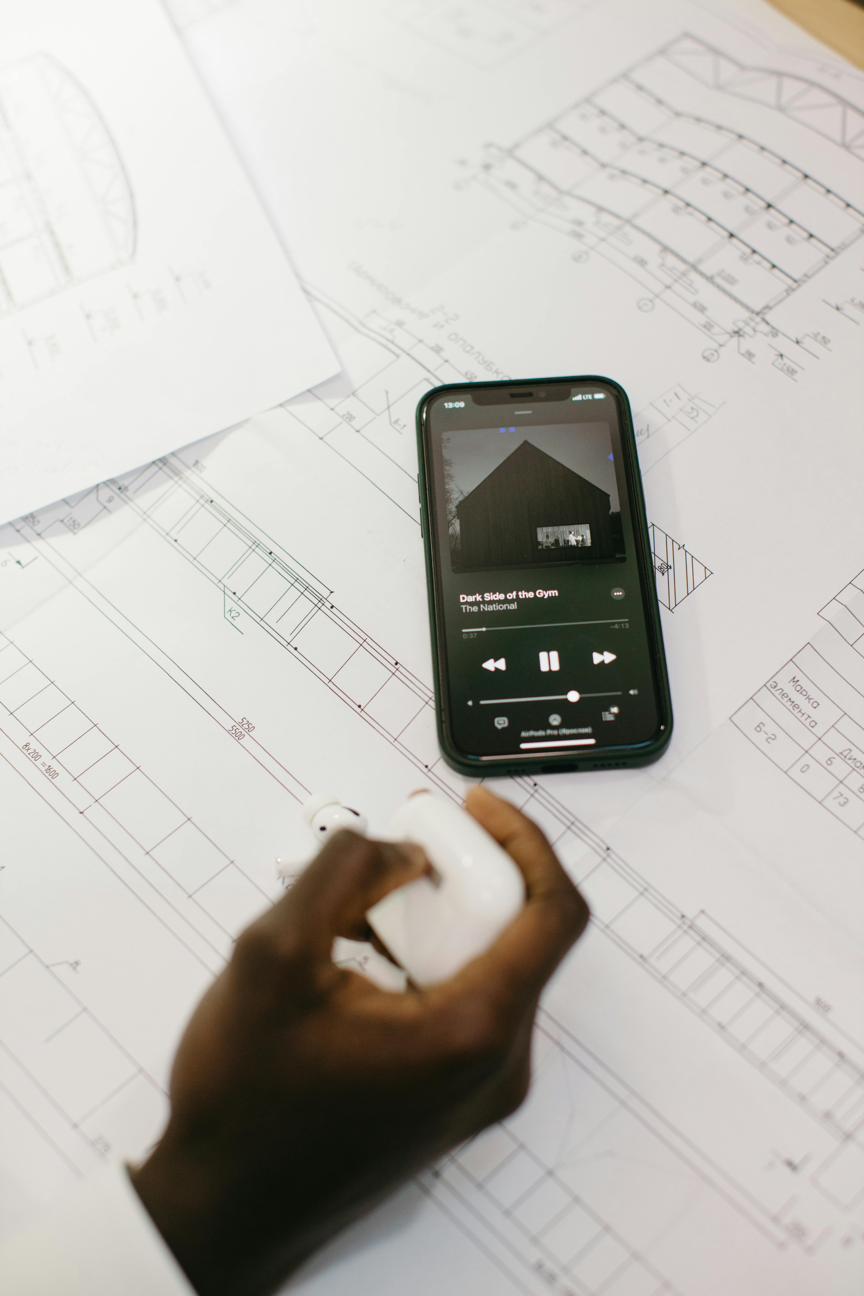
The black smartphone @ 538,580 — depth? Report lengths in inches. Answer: 12.3 inches.
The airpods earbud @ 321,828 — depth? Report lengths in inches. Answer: 11.2 inches.
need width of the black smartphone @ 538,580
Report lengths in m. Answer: 0.075 meters.
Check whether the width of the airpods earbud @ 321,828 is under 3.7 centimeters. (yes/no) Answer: Yes.
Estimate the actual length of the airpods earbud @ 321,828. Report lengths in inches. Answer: 1.2 inches.
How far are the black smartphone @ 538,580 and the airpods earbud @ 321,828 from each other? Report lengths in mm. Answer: 108 millimeters.
